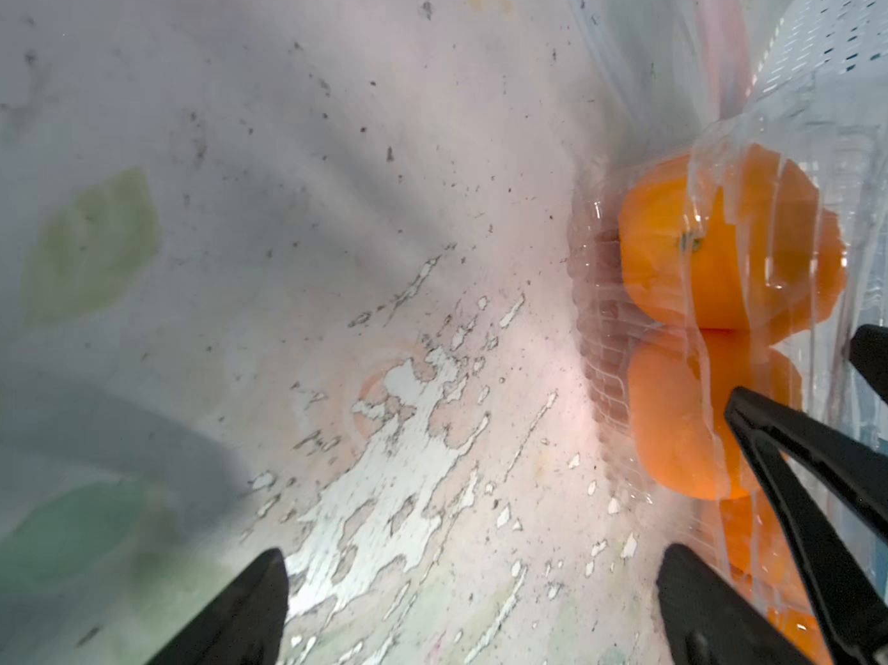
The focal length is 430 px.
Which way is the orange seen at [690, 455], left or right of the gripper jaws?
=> Right.
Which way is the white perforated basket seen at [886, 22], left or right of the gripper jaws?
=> Right.
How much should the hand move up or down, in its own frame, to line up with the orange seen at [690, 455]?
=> Down by 36 millimeters.
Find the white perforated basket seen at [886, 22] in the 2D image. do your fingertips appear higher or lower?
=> Lower.
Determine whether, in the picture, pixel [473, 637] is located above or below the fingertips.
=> Below.
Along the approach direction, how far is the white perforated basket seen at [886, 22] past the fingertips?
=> Approximately 242 millimeters.
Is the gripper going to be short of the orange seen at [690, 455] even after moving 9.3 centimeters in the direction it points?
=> Nope.
